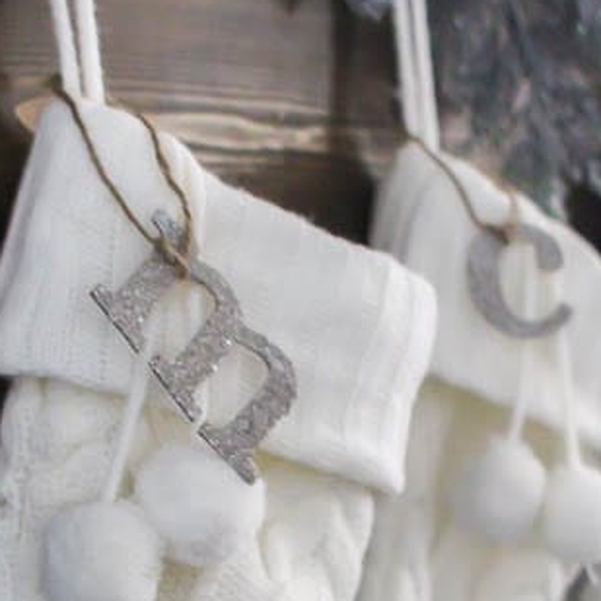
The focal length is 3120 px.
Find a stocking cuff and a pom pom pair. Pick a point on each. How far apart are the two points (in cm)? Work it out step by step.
Stocking cuff: at (263, 267), depth ≈ 112.6 cm
Pom pom pair: at (146, 535), depth ≈ 107.0 cm
Offset in the image plane ≈ 10.5 cm
Depth offset = 112.6 - 107.0 = 5.6 cm
Straight-line distance = sqrt(offset in the image plane^2 + depth offset^2) = sqrt(10.5^2 + 5.6^2) = 11.9 cm
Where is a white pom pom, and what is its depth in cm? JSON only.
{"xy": [199, 504], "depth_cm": 107.4}
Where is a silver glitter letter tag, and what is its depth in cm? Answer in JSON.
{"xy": [203, 351], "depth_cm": 108.7}
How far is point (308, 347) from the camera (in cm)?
113.6
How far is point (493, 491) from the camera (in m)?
1.243
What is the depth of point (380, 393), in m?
1.152
